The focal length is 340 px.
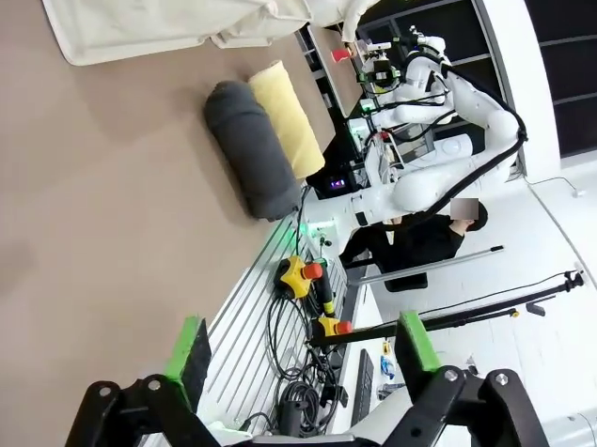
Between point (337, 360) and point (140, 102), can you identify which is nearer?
point (140, 102)

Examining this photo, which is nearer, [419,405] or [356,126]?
[419,405]

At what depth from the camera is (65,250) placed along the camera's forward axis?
0.227 m

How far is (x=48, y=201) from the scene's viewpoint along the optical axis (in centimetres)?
22.1

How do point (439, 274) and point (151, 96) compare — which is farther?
point (439, 274)

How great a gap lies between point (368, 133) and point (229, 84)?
5.752ft

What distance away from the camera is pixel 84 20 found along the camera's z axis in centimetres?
23.3

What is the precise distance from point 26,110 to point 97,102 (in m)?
0.083

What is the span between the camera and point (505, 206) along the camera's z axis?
126.25 inches

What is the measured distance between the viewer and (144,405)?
0.083 m

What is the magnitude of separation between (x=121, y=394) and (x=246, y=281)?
627mm

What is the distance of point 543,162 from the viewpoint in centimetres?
328.6

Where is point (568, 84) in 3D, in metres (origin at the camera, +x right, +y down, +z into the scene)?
(3.206, -1.662, 2.877)

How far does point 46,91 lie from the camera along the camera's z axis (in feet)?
0.744

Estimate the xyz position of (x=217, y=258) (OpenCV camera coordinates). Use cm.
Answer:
(-9.9, 4.3, 40.8)

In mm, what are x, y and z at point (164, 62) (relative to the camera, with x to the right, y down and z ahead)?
(-174, -210, 386)

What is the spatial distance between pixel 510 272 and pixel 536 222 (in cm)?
76.1

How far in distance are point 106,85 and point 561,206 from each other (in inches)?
150.63

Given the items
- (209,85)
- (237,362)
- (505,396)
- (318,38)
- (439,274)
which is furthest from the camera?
(439,274)

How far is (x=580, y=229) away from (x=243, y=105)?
3373 mm

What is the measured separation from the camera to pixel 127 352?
0.842ft

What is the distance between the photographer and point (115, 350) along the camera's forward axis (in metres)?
0.245

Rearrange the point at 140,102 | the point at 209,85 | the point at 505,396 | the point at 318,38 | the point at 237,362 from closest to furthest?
the point at 505,396
the point at 140,102
the point at 209,85
the point at 237,362
the point at 318,38
